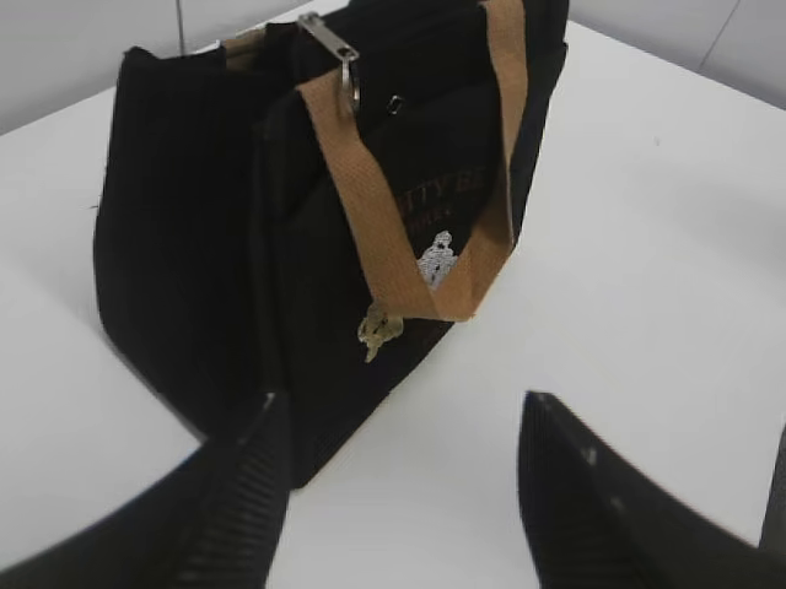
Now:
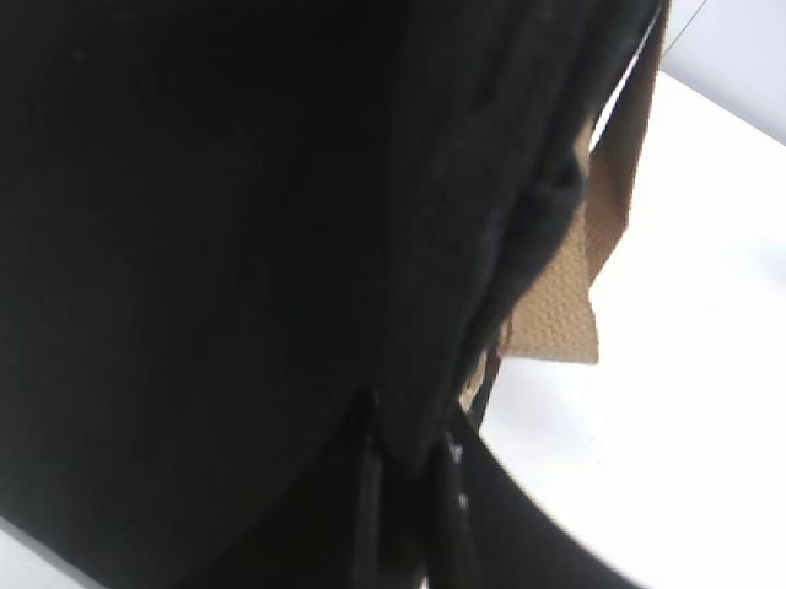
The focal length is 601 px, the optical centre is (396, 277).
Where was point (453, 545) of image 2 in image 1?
on the gripper
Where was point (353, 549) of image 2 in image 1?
on the gripper
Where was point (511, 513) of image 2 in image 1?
on the gripper
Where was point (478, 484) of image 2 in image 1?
on the gripper
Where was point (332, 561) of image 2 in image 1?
on the gripper
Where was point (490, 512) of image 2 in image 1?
on the gripper
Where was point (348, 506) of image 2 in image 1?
on the gripper
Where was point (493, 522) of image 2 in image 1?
on the gripper
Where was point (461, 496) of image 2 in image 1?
on the gripper
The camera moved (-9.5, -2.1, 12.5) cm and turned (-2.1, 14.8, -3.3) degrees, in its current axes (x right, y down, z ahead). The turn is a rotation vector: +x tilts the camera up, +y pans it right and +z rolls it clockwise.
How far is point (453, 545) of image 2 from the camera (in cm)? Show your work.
Match in image 1: it moves with the camera, so can't triangulate
Depth by eye ≈ 6.9 cm
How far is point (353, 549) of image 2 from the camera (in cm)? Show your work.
Match in image 1: it moves with the camera, so can't triangulate
Depth by eye ≈ 6.8 cm
